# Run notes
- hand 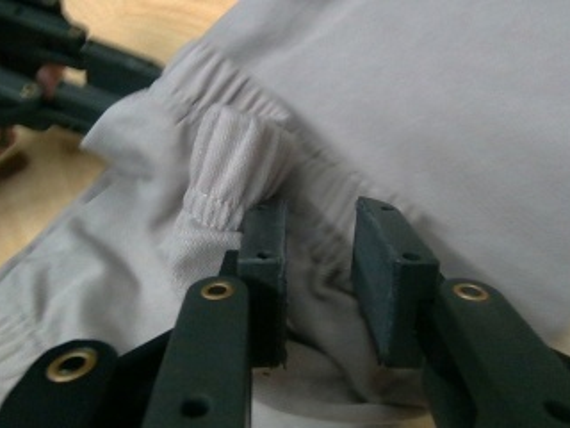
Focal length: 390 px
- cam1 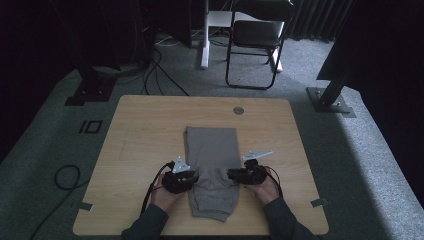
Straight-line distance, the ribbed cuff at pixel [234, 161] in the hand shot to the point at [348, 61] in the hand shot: 10 centimetres.
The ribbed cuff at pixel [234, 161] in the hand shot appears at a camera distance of 11 centimetres.
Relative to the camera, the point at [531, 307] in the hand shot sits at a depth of 10 centimetres.
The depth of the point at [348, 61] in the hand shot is 19 centimetres.
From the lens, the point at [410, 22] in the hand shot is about 18 centimetres away.
